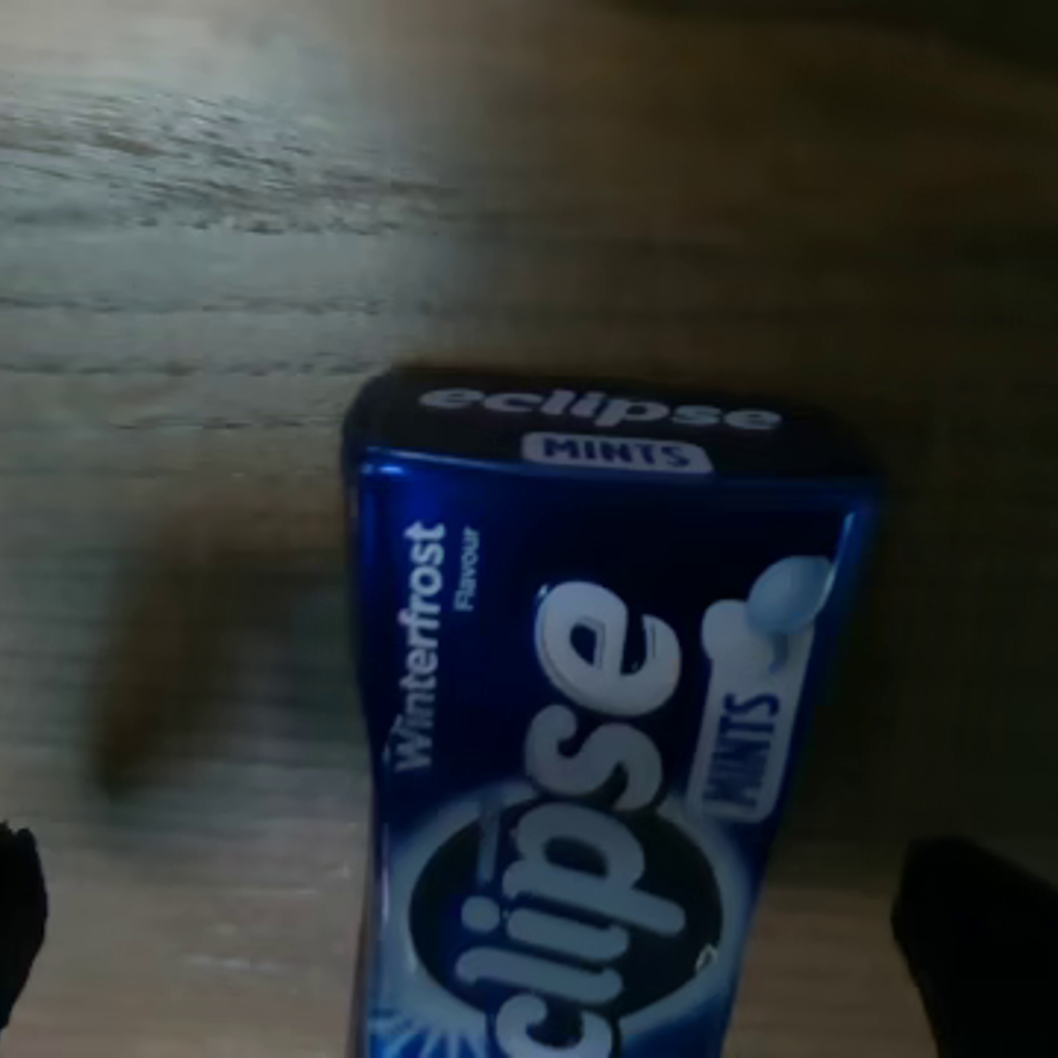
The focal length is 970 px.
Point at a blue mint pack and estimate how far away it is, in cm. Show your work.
Pixel: (592, 706)
Edges: (365, 714), (803, 714)
Size in pixels = 803 − 365 = 438 px
True size ≈ 3.4 cm
Depth = focal length × true size / size in pixels = 970 × 3.4 / 438 = 7.5 cm
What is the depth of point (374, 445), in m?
0.070
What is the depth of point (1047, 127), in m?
0.079
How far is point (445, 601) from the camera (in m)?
0.072
